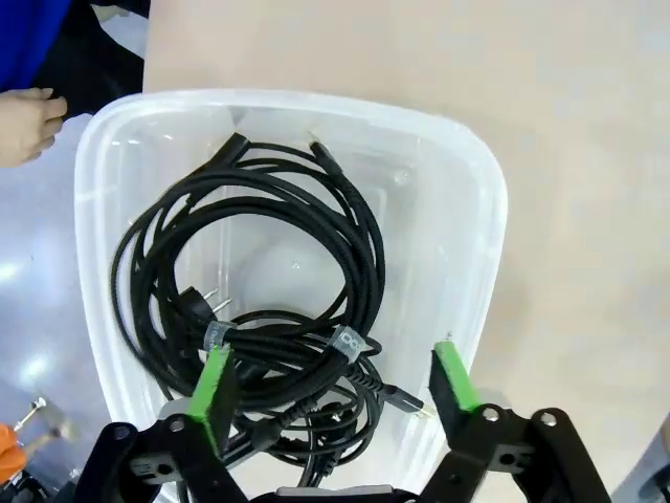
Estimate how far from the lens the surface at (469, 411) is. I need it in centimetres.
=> 9.9
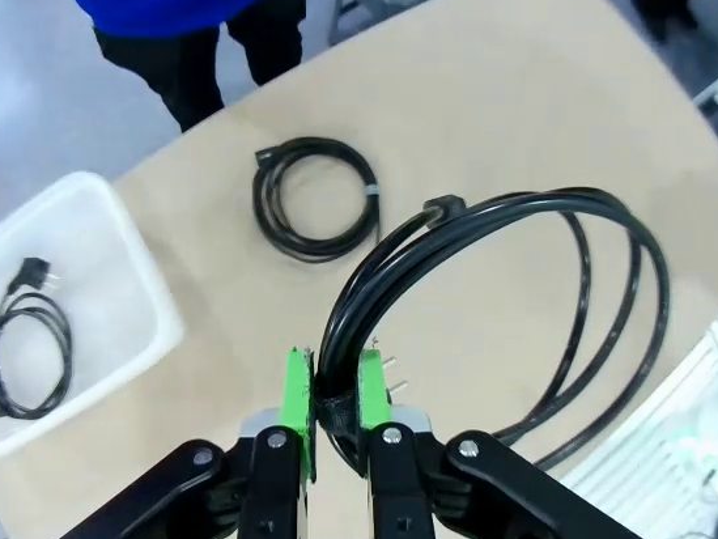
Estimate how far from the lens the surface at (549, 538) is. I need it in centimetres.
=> 7.8
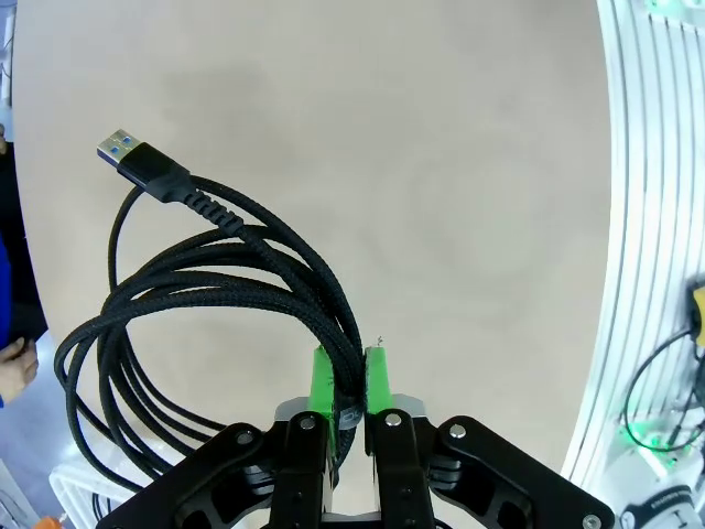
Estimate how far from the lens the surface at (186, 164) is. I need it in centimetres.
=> 30.9
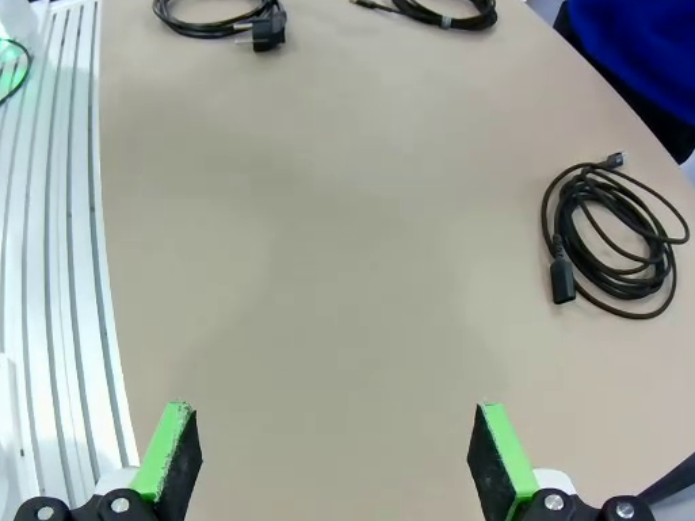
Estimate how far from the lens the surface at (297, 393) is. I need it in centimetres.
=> 29.1
